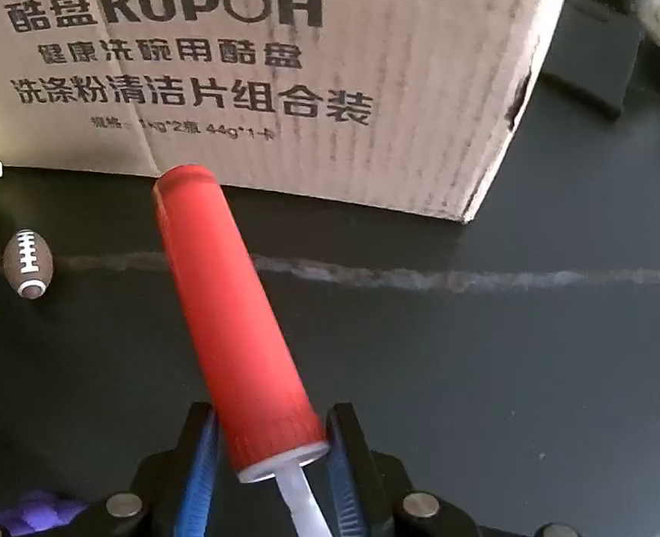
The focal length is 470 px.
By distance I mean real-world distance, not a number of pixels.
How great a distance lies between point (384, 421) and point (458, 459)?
28 mm

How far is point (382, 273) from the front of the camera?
0.173m

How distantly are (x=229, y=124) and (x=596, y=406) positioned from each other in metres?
0.167

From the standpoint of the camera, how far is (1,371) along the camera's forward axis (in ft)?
0.467

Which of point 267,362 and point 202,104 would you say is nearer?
point 267,362

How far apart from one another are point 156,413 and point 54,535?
78 millimetres

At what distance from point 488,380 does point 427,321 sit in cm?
3.1

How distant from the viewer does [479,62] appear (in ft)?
0.383

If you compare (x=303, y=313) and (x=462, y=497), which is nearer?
(x=462, y=497)

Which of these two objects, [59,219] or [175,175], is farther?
[59,219]

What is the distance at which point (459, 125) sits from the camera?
13.9 centimetres

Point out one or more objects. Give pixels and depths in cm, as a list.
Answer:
- small brown toy football (30, 267): 14.8 cm
- red pump tube (232, 313): 11.9 cm
- purple toy (41, 511): 10.4 cm
- box (247, 23): 11.7 cm

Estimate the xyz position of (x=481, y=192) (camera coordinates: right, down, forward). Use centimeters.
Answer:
(5.7, -2.8, 16.8)

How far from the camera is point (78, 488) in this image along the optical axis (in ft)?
0.408

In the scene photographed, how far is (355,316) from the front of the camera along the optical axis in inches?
6.43

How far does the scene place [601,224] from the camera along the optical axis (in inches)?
7.62

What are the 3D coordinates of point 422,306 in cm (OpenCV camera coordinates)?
(3.4, 1.3, 16.7)

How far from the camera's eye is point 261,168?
17.4cm
